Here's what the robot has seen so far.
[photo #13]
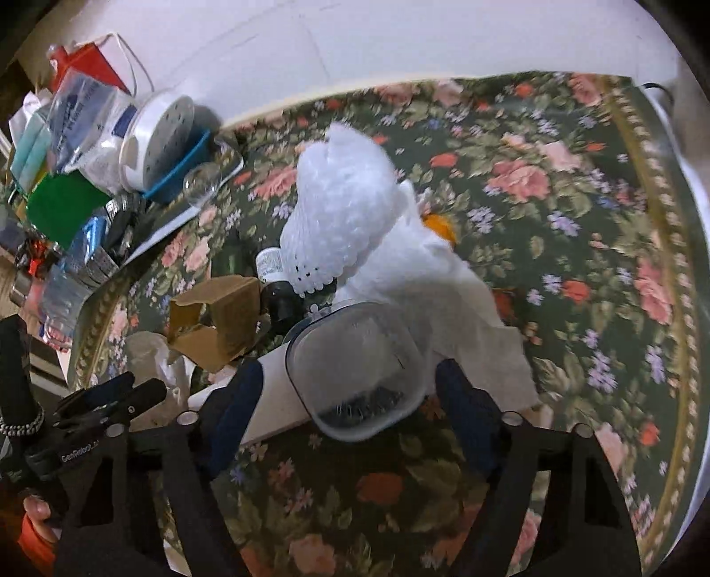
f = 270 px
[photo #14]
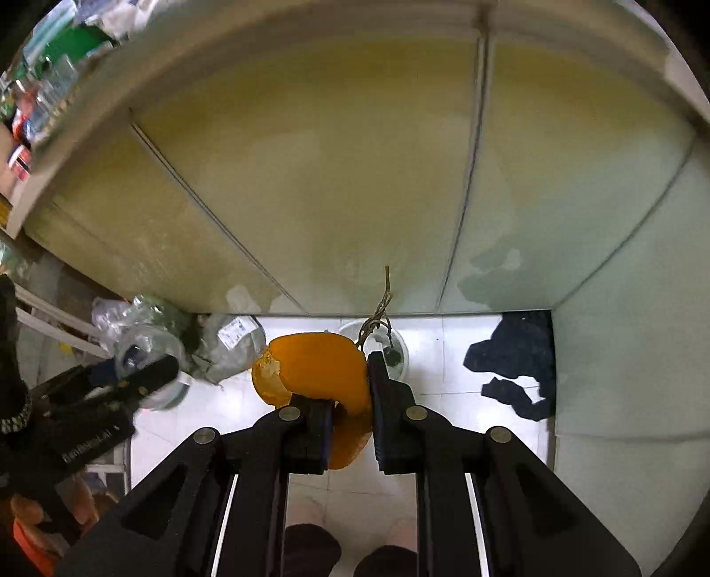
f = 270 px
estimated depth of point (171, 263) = 43.6 centimetres
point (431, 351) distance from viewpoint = 67.6 centimetres
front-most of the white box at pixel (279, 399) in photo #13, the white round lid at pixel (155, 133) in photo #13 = the white box
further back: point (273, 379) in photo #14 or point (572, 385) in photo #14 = point (572, 385) in photo #14
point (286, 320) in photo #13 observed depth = 18.4 centimetres
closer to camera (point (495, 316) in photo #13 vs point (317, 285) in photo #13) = point (495, 316) in photo #13
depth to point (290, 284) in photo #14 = 50.6 centimetres
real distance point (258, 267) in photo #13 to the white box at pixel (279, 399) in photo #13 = 10.3 centimetres
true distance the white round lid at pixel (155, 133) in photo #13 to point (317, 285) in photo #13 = 35.3 centimetres
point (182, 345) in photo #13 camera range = 19.2 centimetres
